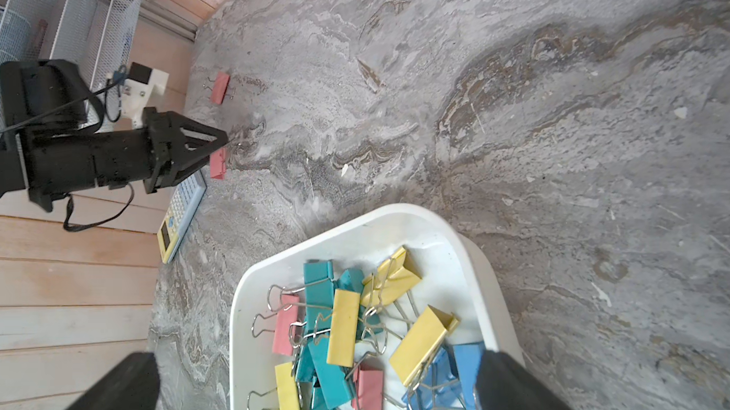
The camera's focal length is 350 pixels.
Input: Measured from the camera, is the pink clip at pixel (289, 299) farther or closer than the yellow clip at pixel (436, 323)?
Output: farther
Input: Looking at this image, is the pink clip at pixel (289, 299) placed to the right or the left of the yellow clip at pixel (436, 323)?
Output: left
Input: To get to the white storage box at pixel (383, 230), does the yellow clip at pixel (436, 323) need to travel up or down in the frame?
Output: up
